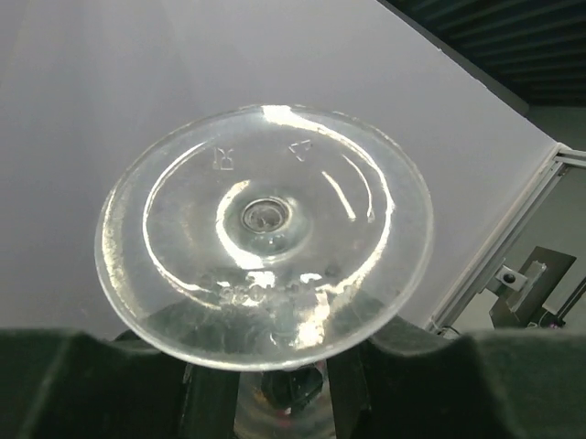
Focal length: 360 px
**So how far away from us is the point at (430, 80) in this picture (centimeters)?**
67.6 centimeters

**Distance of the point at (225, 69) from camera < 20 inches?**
nope

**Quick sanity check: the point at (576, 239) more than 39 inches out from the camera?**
yep

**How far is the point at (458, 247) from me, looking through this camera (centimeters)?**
82.2 centimeters

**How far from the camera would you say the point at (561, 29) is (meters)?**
2.309 meters

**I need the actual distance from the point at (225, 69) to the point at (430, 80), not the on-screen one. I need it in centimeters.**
38.3 centimeters

